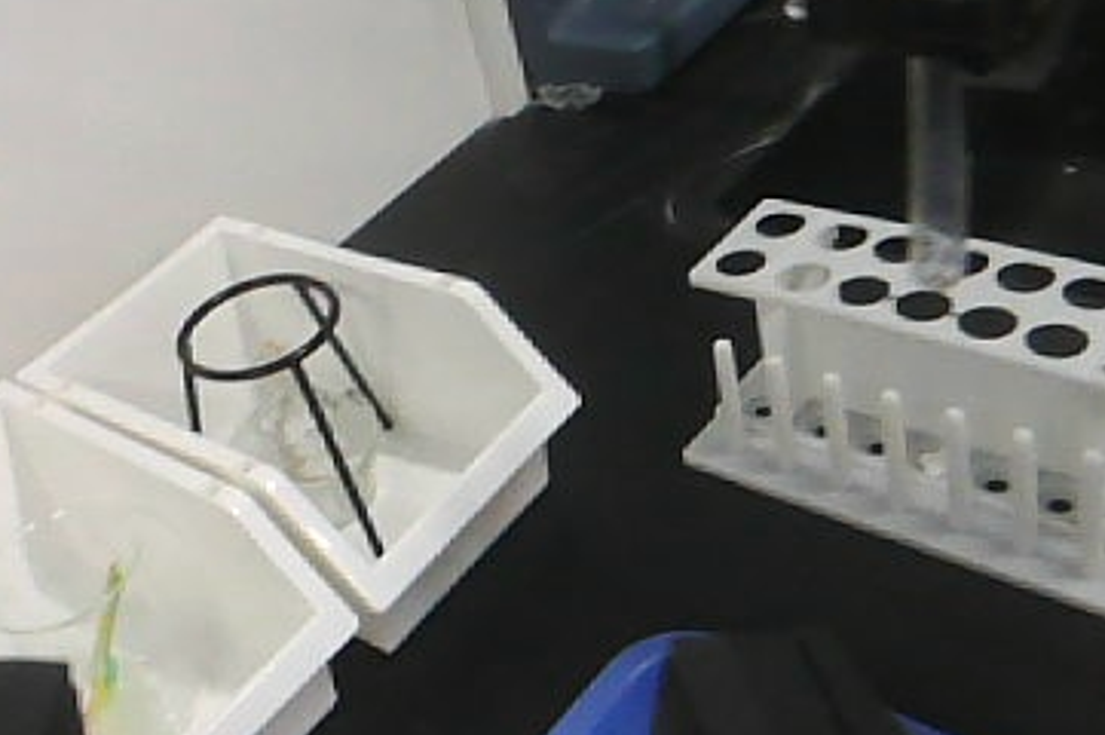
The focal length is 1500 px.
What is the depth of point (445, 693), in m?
0.672
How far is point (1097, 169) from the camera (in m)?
0.860
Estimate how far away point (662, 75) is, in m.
1.021
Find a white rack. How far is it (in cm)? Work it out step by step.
Position in the image: (968, 421)
Endpoints: (925, 549), (999, 243)
Size in the image = √((999 - 925)² + (549 - 243)²) = 315 px
Physical size ≈ 13.9 cm
Distance = focal length × physical size / size in the image = 1500 × 13.9 / 315 = 66.2 cm
